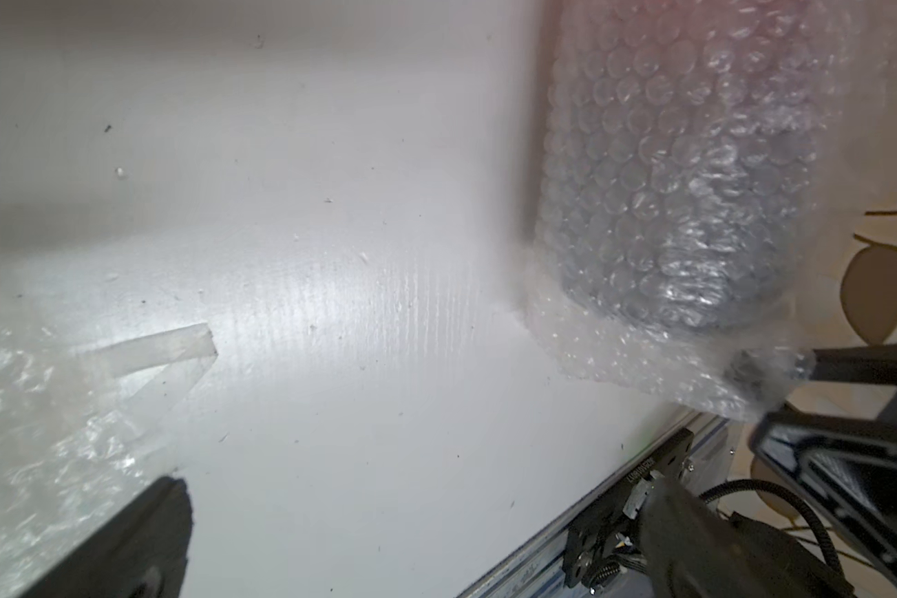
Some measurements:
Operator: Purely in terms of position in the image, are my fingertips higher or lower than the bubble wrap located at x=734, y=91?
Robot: lower
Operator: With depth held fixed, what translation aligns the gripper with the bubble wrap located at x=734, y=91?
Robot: 0.108 meters to the right / 0.059 meters up
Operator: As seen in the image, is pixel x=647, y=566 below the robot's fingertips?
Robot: yes
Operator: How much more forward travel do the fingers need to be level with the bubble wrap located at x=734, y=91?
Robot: approx. 0.099 meters
